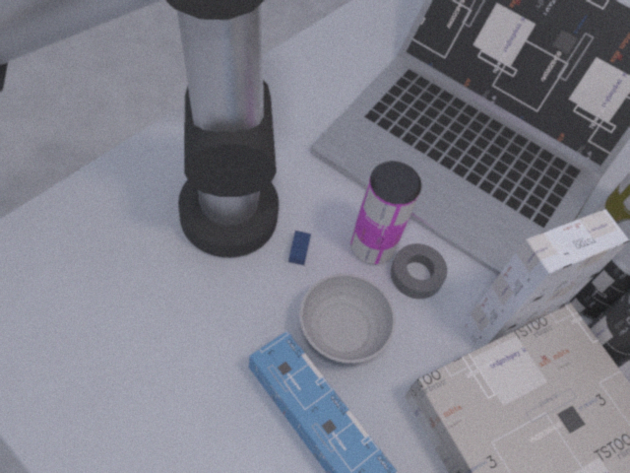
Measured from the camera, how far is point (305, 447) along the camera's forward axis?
670 mm

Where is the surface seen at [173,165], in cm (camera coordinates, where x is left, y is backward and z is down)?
(17.0, -82.3, -8.6)

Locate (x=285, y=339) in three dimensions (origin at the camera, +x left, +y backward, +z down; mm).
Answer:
(29, -687, 104)

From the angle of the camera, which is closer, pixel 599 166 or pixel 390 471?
pixel 390 471

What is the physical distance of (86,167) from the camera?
0.807 m

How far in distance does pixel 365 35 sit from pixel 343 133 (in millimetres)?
195

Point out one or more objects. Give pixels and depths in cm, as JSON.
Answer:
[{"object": "bowl", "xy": [347, 318], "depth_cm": 74.1}, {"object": "can", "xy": [385, 211], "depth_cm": 68.5}]

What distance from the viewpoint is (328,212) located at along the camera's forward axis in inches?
32.00

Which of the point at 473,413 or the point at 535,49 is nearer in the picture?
the point at 473,413

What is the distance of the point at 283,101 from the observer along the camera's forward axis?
893 millimetres

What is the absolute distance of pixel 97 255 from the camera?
2.462ft

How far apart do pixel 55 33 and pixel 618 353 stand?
2.036 ft

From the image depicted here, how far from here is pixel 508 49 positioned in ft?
2.882

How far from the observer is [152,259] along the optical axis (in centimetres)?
75.5

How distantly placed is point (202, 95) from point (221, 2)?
0.389 feet

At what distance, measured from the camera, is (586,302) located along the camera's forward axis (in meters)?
0.757

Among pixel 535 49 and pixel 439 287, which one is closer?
pixel 439 287

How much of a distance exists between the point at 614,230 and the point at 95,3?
1.580 ft
